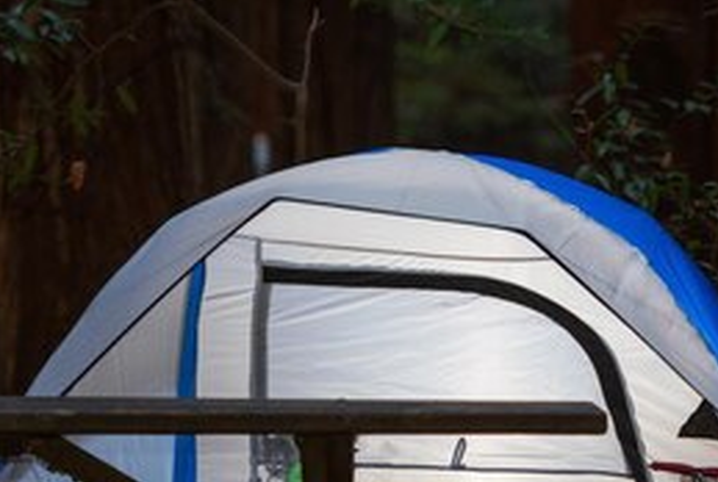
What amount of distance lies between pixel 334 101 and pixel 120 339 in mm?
9333

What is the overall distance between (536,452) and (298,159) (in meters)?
2.83

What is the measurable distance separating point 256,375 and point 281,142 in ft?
38.6

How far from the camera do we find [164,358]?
39.5 ft

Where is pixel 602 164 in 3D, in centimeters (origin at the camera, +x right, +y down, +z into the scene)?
(80, -25, 1407)

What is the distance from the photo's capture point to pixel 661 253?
11.7m

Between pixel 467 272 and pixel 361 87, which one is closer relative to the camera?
pixel 467 272

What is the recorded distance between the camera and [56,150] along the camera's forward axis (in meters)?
13.8

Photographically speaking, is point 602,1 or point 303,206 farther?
point 602,1

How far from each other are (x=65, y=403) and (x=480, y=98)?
38.5 meters

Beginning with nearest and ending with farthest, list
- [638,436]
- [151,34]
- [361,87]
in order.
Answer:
[638,436] → [151,34] → [361,87]

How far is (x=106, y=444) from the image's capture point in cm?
1200

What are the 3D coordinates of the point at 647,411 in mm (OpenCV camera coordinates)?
(801, 474, 11904)

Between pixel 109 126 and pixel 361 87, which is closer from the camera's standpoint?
pixel 109 126

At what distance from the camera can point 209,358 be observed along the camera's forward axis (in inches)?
479

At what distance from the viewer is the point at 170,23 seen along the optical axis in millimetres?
13928

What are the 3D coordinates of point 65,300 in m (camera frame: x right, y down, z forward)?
(-0.95, 0.19, 13.93)

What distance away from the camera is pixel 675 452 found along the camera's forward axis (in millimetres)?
11719

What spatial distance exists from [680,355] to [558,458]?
1.19 meters

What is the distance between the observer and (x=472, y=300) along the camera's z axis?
12488 mm

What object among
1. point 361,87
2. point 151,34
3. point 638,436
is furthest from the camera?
point 361,87

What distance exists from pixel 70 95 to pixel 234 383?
187 centimetres

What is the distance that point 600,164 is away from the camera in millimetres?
14057
